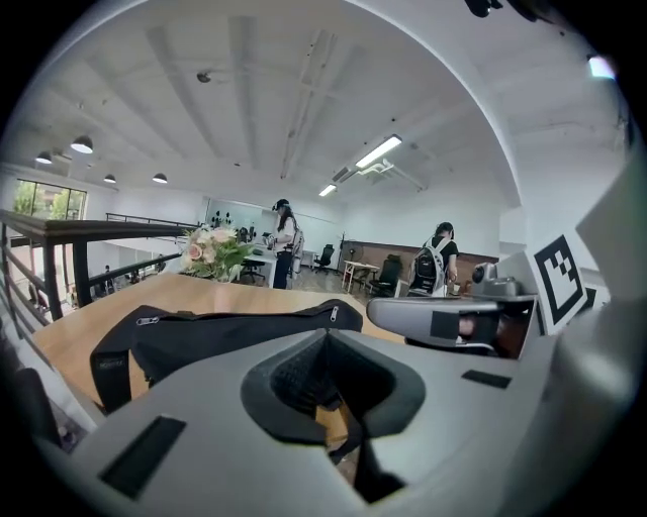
Operator: What is the depth value of point (402, 328)?
Robot: Point (402, 328) sits about 0.1 metres away.
Operator: distance camera point (288, 260)
Robot: About 2.2 metres.
Operator: As seen in the photo, which lies farther from the camera: point (445, 215) or point (272, 147)?
Robot: The more distant is point (272, 147).
Operator: which is deeper point (358, 262) or point (234, 126)
Robot: Point (358, 262) is the more distant one.
Operator: Range to point (394, 197)?
Robot: The camera is 3.7 metres from point (394, 197).
Operator: So how far is point (234, 126) from point (402, 328)?
Robot: Estimated: 4.9 metres.
Operator: How long would a straight line from point (358, 262) to point (394, 197) be?
Robot: approx 2.2 metres
